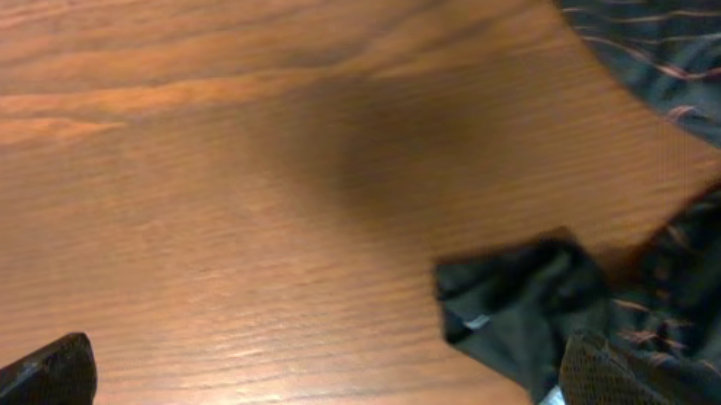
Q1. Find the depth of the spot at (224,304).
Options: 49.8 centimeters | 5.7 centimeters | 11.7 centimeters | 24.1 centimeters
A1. 24.1 centimeters

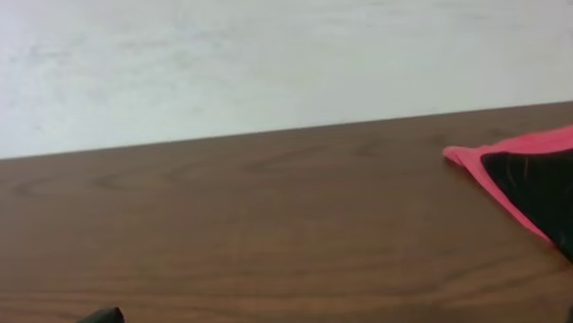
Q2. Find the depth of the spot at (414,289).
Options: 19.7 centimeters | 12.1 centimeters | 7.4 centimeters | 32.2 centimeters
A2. 32.2 centimeters

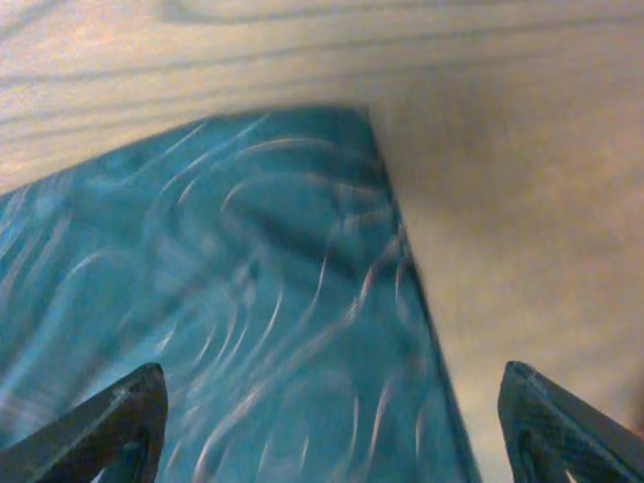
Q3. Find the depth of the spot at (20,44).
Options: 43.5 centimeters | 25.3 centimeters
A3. 25.3 centimeters

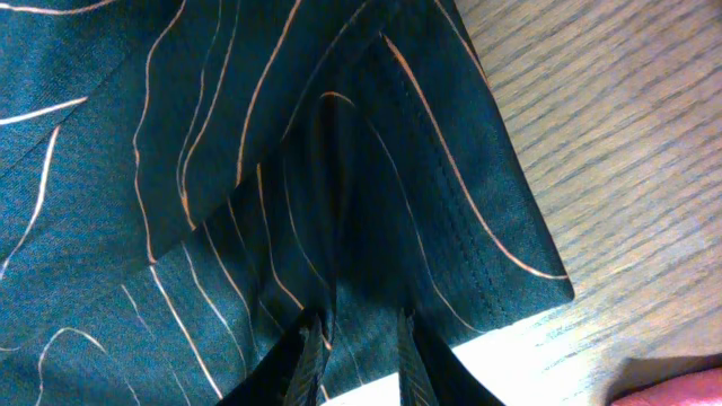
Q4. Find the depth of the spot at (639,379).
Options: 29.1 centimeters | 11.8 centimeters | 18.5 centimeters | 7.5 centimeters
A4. 11.8 centimeters

